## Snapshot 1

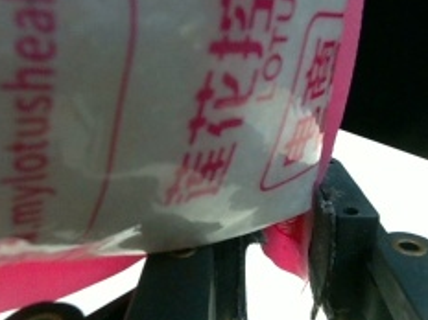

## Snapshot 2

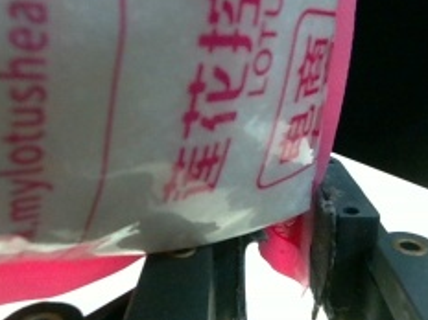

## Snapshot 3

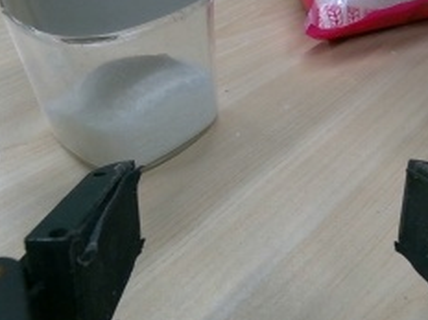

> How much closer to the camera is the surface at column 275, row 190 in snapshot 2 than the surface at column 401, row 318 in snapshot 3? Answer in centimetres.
5.3 centimetres
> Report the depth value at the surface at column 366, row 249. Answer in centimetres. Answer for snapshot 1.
7.5 centimetres
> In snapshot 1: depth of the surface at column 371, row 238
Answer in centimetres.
7.4 centimetres
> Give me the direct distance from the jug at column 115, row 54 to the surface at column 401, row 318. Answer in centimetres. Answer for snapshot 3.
13.3 centimetres
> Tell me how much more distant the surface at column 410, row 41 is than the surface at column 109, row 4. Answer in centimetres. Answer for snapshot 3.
14.0 centimetres
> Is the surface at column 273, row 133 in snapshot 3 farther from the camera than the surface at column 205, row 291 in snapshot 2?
yes
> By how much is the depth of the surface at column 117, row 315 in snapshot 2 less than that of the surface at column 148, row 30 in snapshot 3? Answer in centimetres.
7.4 centimetres
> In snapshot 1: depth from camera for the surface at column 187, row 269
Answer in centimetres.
6.8 centimetres
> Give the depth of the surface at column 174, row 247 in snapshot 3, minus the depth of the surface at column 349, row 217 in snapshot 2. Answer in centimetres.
8.0 centimetres
